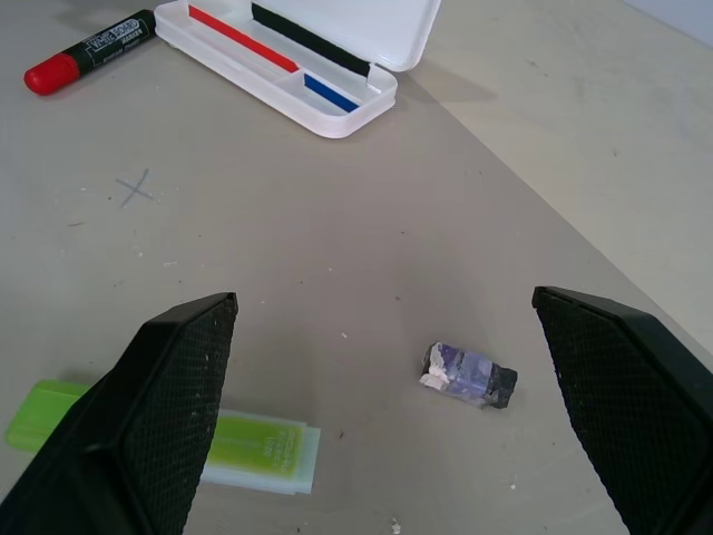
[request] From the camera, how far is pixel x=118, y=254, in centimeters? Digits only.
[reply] 21.4
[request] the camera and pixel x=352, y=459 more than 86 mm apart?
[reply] yes
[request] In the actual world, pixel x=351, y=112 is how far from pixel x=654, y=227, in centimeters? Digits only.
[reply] 21.2
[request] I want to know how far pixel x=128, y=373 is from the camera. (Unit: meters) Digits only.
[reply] 0.065
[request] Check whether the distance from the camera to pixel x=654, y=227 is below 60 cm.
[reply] yes
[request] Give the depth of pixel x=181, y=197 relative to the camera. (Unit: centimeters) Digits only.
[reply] 24.1
